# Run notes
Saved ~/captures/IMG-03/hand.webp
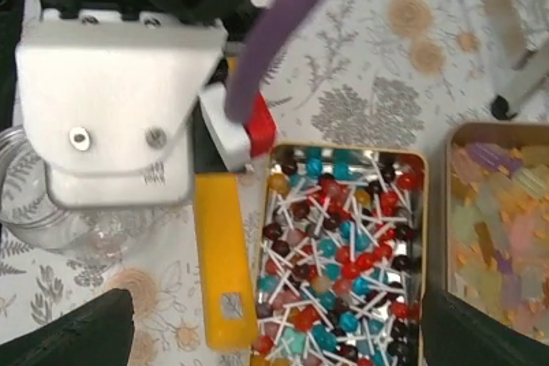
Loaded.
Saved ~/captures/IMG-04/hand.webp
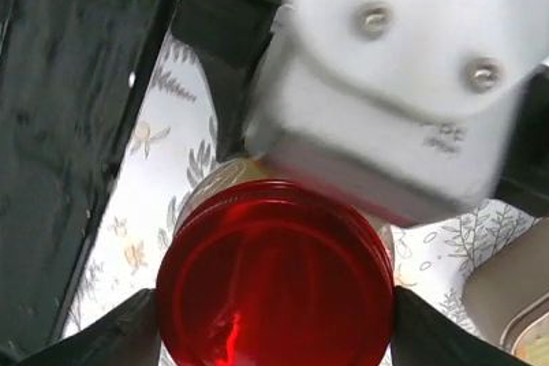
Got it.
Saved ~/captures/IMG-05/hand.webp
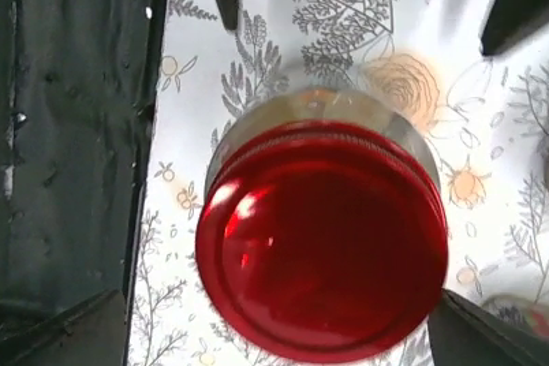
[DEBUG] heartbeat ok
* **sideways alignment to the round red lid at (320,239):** 10 mm right.
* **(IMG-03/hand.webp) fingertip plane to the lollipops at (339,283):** 147 mm.
